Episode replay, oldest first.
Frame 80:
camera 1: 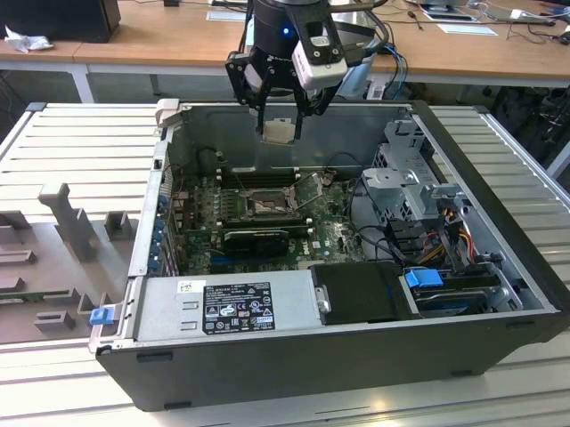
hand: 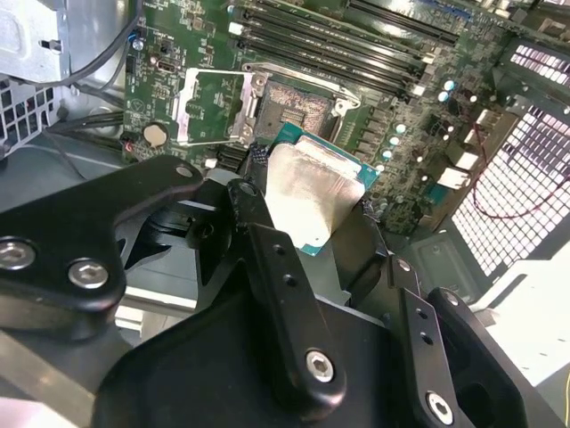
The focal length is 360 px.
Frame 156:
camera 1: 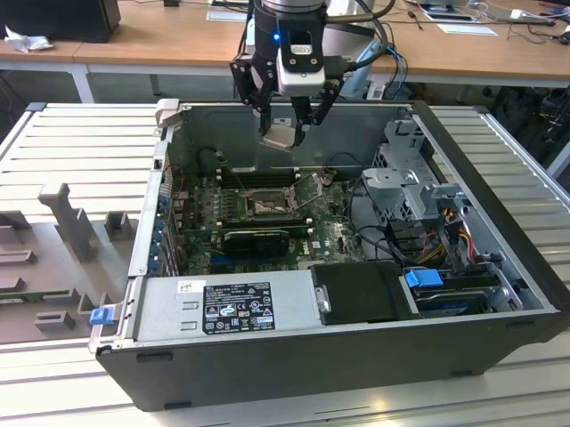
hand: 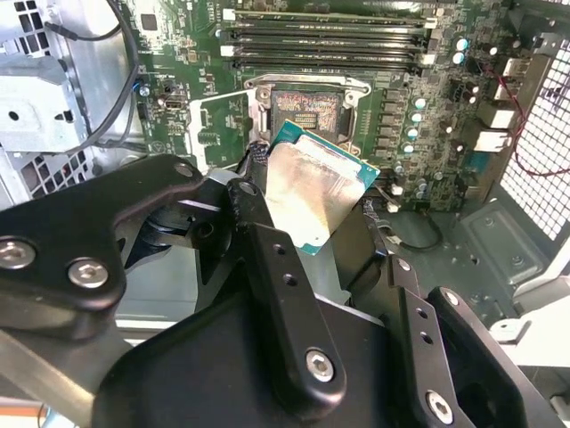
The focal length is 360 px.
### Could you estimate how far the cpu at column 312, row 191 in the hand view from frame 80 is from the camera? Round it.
0.14 metres

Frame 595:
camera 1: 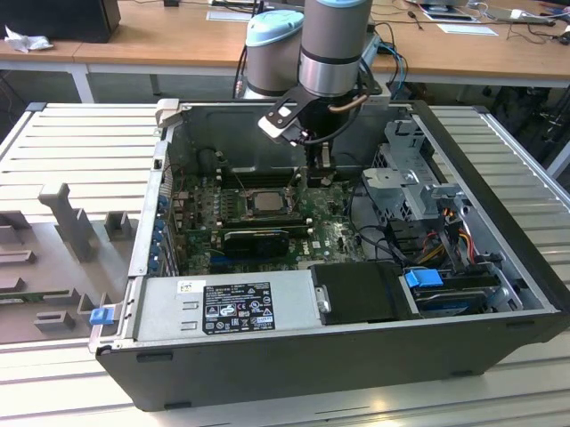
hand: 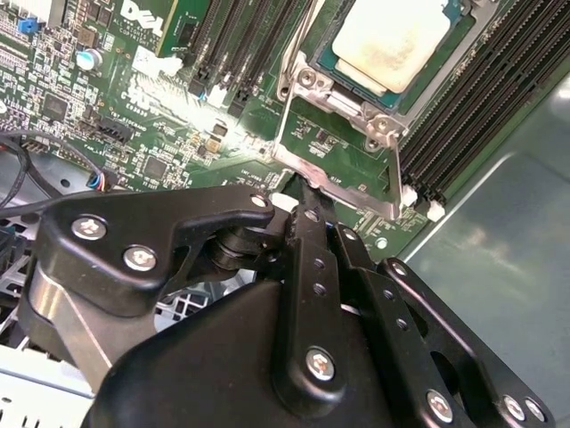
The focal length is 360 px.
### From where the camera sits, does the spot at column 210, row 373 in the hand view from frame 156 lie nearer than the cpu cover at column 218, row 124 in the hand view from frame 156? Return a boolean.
true

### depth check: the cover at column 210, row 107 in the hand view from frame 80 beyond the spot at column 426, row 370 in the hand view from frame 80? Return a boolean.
true

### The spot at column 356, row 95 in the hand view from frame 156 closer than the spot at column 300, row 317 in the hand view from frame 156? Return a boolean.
false

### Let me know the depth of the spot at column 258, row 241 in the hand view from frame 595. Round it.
0.12 metres

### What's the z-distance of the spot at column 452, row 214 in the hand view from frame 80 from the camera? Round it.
0.32 metres

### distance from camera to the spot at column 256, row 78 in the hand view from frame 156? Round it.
0.28 metres

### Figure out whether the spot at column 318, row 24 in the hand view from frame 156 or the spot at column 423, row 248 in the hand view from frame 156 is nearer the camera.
the spot at column 318, row 24 in the hand view from frame 156

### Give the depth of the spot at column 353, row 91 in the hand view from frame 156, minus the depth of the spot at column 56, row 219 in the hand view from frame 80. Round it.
0.22 metres

